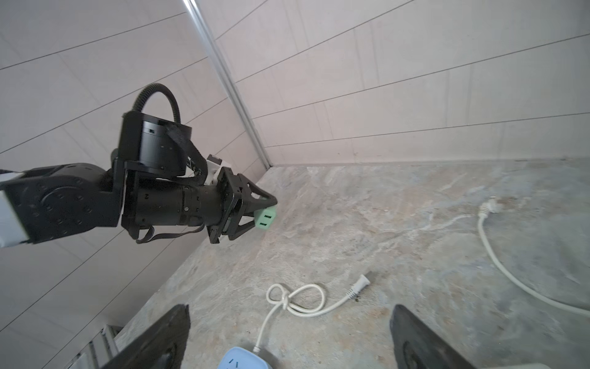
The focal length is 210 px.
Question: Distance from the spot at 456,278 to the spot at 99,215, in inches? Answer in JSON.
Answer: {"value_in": 19.1}

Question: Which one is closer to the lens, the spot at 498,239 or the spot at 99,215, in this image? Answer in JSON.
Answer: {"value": "spot at 99,215"}

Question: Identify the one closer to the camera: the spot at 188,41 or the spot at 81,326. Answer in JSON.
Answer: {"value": "spot at 81,326"}

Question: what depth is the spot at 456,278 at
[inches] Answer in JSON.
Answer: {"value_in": 12.7}

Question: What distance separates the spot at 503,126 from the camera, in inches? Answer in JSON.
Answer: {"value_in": 16.9}

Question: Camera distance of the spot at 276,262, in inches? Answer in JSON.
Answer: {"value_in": 19.6}

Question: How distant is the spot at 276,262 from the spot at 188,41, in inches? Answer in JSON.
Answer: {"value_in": 26.8}

